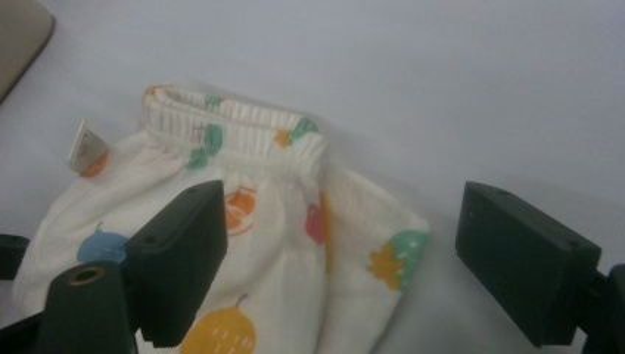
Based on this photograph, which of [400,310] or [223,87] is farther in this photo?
[223,87]

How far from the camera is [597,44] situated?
124 mm

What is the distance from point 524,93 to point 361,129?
0.216 feet

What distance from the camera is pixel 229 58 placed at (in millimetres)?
190

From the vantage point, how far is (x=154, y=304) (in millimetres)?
65

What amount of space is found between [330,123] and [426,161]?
47 millimetres

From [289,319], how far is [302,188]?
0.047 meters

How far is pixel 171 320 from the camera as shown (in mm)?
67

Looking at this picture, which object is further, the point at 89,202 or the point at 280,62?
the point at 280,62

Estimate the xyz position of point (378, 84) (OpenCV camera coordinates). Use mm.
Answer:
(31, -43, 151)

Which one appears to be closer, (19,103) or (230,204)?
(230,204)

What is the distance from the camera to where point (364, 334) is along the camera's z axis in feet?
0.356

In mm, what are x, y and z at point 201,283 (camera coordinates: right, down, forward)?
(-28, 27, 80)

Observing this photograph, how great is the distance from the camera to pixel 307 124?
133mm

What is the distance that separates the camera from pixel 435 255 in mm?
118

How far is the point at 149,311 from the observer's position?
6.5cm

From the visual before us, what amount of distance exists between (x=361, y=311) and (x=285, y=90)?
4.42 inches

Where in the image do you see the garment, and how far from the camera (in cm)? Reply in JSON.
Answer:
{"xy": [271, 238], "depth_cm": 12.3}
